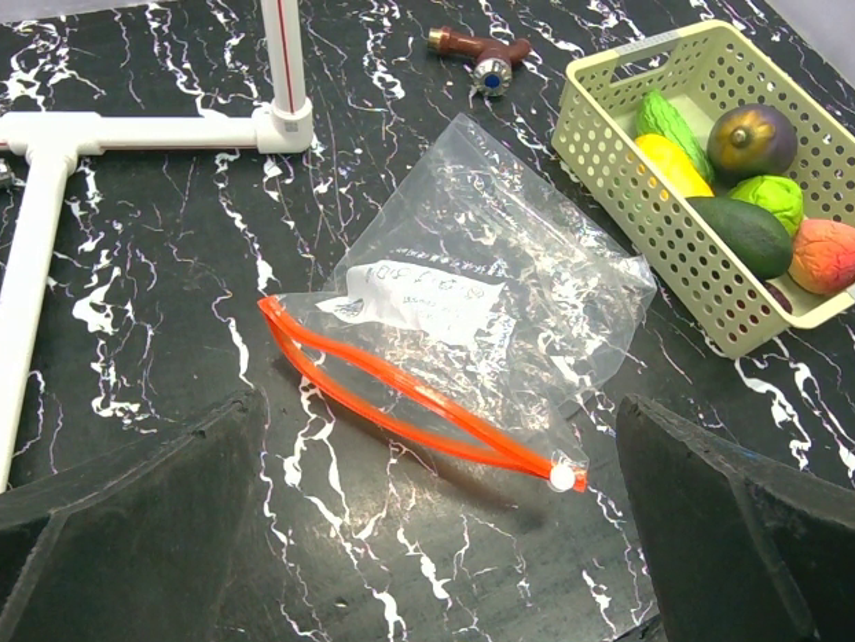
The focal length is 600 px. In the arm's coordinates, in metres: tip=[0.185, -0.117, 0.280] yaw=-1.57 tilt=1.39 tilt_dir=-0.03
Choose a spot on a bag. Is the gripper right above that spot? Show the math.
Bag: pixel (472, 319)
Going straight down, the gripper lands at: (382, 564)
Offset right in the image ~ 0.043 m
Offset up in the image ~ 0.128 m
Image right, in the arm's axes = (cos(yaw), sin(yaw)) = (cos(-1.57), sin(-1.57)) = (0.001, -1.000)
Image up, in the arm's axes = (-sin(yaw), cos(yaw)) = (1.000, 0.001)
Move = offset right * image right + offset up * image up = 0.043 * (0.001, -1.000) + 0.128 * (1.000, 0.001) = (0.128, -0.043) m
Target = tip + move = (0.185, -0.117) + (0.128, -0.043) = (0.313, -0.160) m
Distance to move = sqrt(0.128**2 + (-0.043)**2) = 0.135 m
Lined up (within 0.02 m)? 0.135 >= 0.02, so no
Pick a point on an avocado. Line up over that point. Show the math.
Avocado: pixel (751, 230)
Going straight down, the gripper lands at: (382, 564)
Offset right in the image ~ 0.261 m
Offset up in the image ~ 0.230 m
Image right, in the arm's axes = (cos(yaw), sin(yaw)) = (cos(-1.57), sin(-1.57)) = (0.001, -1.000)
Image up, in the arm's axes = (-sin(yaw), cos(yaw)) = (1.000, 0.001)
Move = offset right * image right + offset up * image up = 0.261 * (0.001, -1.000) + 0.230 * (1.000, 0.001) = (0.230, -0.261) m
Target = tip + move = (0.185, -0.117) + (0.230, -0.261) = (0.415, -0.378) m
Distance to move = sqrt(0.230**2 + (-0.261)**2) = 0.348 m
Lined up before the move (within 0.02 m)? 0.348 >= 0.02, so no
